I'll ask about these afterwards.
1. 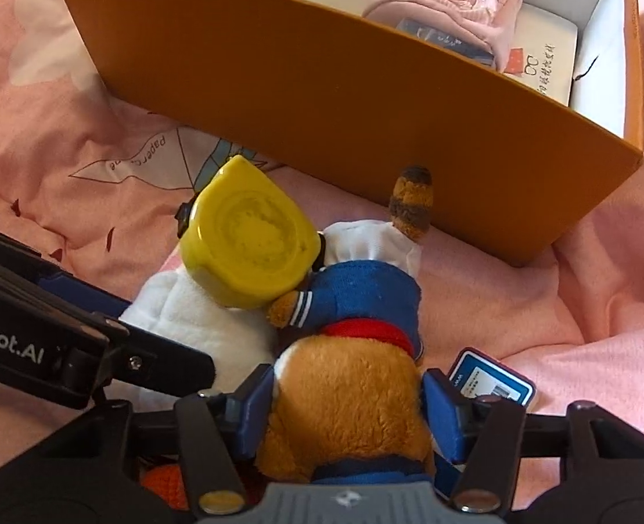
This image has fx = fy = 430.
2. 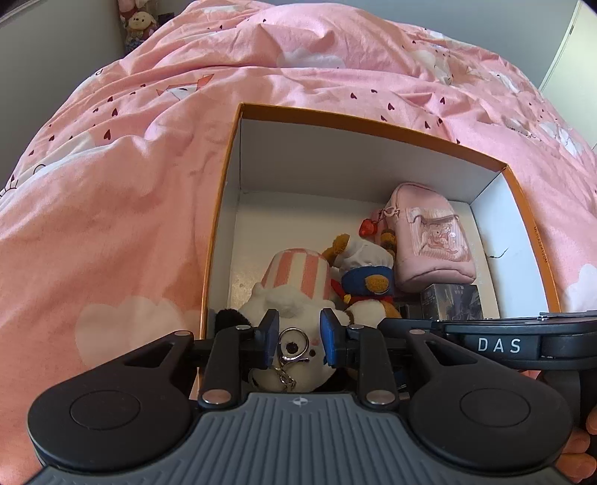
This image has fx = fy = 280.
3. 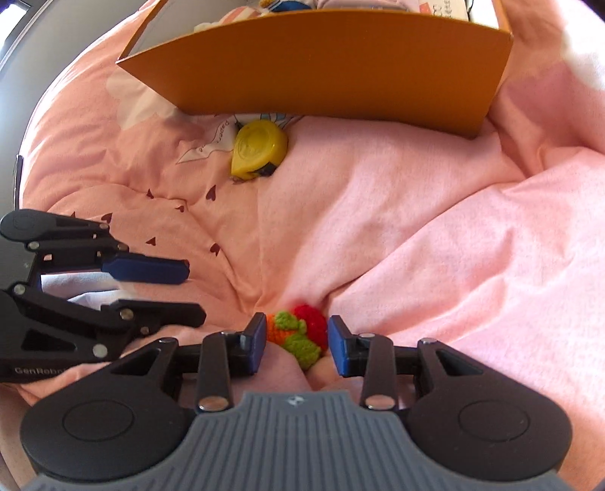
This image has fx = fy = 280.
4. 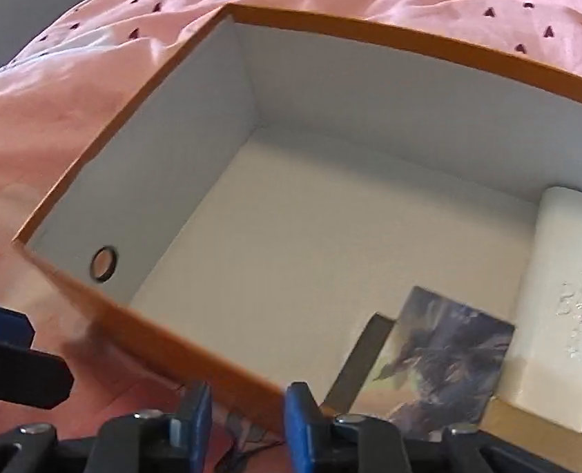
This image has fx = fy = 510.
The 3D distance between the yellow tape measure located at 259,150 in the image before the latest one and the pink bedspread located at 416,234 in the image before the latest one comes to 14.5cm.
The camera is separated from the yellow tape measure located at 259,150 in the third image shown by 22.6cm.
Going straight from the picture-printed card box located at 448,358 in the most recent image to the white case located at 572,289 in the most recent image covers 10.0cm.
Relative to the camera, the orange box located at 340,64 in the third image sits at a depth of 14.9cm.
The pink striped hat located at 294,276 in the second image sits 19.6cm from the camera.
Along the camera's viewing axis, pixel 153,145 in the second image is 25.1cm out.
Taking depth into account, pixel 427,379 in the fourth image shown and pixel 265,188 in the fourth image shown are 20.0cm apart.
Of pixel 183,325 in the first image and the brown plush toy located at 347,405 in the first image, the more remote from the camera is pixel 183,325 in the first image.
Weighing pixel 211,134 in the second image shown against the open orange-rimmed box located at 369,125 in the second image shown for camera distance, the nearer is the open orange-rimmed box located at 369,125 in the second image shown.
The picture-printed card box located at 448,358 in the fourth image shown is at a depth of 23.0cm.
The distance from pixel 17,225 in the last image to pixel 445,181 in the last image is 30.2cm.
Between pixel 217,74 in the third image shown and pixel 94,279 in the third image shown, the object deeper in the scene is pixel 217,74 in the third image shown.
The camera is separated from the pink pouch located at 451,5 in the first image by 21.9cm.
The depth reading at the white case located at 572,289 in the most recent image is 26.7cm.
